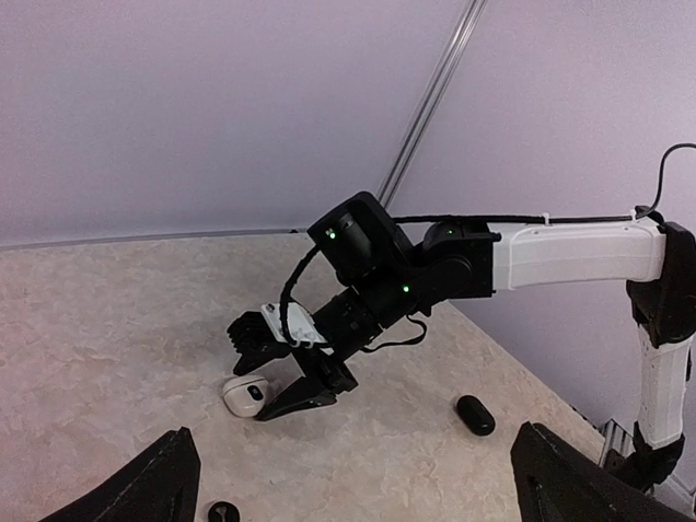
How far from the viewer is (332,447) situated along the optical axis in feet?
1.228

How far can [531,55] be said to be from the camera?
0.679 metres

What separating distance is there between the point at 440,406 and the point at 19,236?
650 millimetres

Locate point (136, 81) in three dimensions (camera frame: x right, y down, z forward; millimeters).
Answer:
(-283, -240, 426)

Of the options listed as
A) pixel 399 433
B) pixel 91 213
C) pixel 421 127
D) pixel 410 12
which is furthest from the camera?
pixel 421 127

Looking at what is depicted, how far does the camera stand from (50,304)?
355 millimetres

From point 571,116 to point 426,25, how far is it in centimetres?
35.3

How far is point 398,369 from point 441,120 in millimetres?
591

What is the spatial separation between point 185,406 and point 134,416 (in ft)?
0.179

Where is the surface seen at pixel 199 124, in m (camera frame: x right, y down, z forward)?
(-0.225, -0.207, 0.533)

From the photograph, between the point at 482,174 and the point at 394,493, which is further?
the point at 482,174

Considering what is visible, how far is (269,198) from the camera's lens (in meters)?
0.724

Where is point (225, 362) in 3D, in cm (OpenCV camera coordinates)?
(-13.9, 11.6, 41.5)

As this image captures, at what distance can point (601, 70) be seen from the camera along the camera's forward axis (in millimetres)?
585

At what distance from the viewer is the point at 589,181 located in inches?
25.19

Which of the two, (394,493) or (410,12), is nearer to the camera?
(394,493)

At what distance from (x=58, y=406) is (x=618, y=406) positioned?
90.7 centimetres

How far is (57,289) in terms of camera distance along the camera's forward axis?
377 mm

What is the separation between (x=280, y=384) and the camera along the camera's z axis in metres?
0.424

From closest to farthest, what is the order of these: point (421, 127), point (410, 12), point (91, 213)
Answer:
point (91, 213) < point (410, 12) < point (421, 127)

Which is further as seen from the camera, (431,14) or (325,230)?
(431,14)

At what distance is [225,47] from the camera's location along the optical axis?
1.580 feet

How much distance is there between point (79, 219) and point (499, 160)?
792mm
